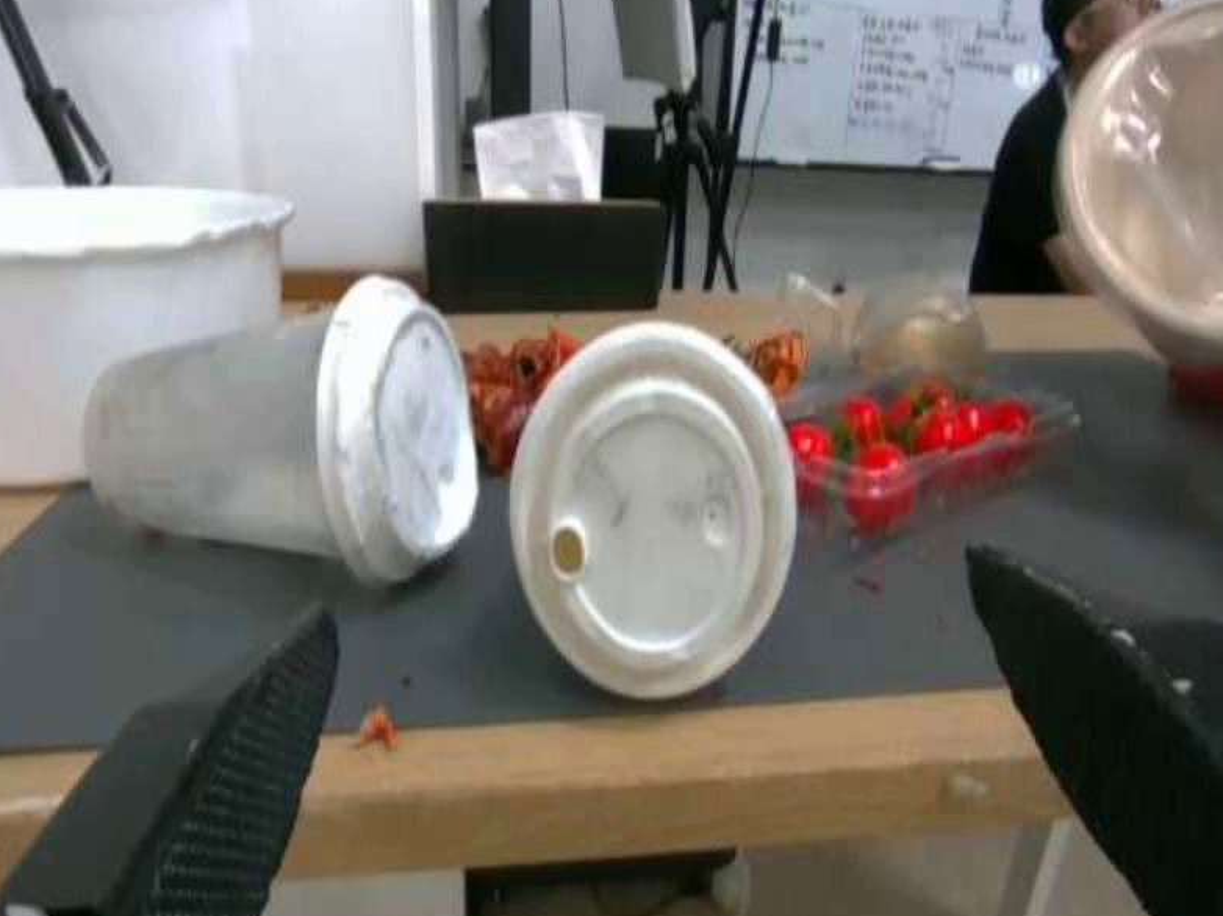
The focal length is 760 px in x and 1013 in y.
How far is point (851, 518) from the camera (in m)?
0.34
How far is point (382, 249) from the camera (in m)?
0.77
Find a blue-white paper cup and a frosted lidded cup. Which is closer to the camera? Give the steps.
Blue-white paper cup: pixel (654, 504), depth ≈ 22.7 cm
Frosted lidded cup: pixel (274, 433), depth ≈ 27.0 cm
Depths: 22.7 < 27.0
Closer: blue-white paper cup
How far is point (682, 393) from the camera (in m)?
0.22
